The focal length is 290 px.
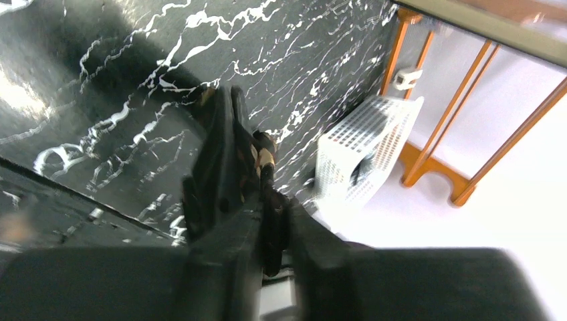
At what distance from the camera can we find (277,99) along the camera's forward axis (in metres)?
0.415

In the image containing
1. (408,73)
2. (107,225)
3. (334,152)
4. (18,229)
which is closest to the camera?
(18,229)

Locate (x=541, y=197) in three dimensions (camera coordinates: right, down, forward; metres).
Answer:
(0.698, 0.091, 0.755)

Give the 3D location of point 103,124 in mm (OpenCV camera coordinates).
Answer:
(-152, -34, 250)

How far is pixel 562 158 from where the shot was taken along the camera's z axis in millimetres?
653

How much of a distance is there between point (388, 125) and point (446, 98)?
0.308m

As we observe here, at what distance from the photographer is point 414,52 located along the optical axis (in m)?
0.670

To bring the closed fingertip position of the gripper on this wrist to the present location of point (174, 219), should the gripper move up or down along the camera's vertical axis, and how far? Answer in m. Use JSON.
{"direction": "down", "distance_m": 0.061}

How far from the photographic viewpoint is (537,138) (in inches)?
26.25

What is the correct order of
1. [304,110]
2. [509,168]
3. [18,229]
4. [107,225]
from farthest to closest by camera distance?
[509,168] → [304,110] → [107,225] → [18,229]

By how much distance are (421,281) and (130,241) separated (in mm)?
406

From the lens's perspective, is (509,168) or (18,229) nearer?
(18,229)

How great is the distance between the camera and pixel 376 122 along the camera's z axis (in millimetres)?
582

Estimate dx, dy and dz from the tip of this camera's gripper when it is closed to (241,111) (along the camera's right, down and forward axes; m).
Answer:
(-0.023, -0.053, 0.049)

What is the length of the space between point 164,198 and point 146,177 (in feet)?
0.171

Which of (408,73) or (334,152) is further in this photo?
(408,73)

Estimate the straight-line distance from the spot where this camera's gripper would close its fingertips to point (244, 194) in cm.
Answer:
4.5

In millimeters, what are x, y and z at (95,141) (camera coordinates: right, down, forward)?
(-161, -19, 254)

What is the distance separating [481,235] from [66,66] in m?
0.988

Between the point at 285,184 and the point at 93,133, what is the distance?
41.0 cm

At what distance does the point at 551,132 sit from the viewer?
634 millimetres

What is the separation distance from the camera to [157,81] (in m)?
0.263

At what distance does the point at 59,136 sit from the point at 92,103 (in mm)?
36

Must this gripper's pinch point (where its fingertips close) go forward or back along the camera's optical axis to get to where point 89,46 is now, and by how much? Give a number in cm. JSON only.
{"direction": "forward", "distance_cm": 5.8}

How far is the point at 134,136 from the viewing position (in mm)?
280

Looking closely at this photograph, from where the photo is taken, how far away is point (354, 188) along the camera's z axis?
2.792ft

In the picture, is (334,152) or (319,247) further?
(334,152)
